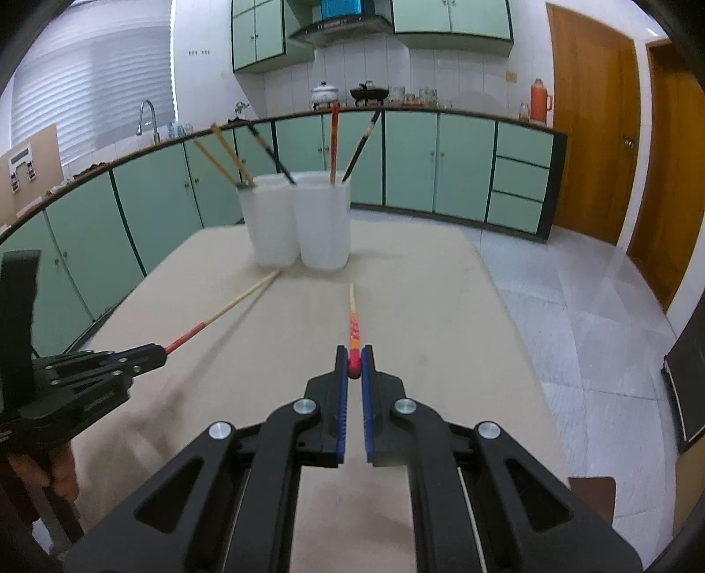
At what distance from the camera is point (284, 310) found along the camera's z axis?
1.006 feet

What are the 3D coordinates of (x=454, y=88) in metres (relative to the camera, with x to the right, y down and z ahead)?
(0.774, -1.545, 1.556)

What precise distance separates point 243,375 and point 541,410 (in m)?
0.276

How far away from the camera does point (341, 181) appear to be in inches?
13.53

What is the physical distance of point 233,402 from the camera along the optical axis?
207 millimetres

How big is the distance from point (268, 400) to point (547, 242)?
6.534 ft

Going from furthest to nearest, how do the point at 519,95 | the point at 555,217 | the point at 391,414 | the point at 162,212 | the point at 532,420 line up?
the point at 555,217
the point at 519,95
the point at 162,212
the point at 532,420
the point at 391,414

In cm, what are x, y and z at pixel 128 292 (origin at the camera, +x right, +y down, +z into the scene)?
(-127.7, 2.0, 113.8)

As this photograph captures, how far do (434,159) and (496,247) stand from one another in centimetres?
67.2

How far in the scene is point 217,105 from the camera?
1739 mm

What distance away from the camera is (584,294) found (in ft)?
3.477

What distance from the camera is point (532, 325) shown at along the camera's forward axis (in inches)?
36.62

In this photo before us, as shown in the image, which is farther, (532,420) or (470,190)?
(470,190)

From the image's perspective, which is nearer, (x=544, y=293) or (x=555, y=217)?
(x=544, y=293)

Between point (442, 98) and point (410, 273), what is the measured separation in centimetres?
204.1

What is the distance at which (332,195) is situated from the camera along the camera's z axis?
0.306 metres

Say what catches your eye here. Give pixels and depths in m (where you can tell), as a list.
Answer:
- black pan (369, 93): 1.589 m
- faucet (155, 134): 1.283 m
- pale tiled floor (591, 318)
- shuttered window (93, 75)
- white holders (300, 221): 0.336 m
- white pot (325, 94): 1.712 m

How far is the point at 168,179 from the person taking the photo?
118.1 centimetres
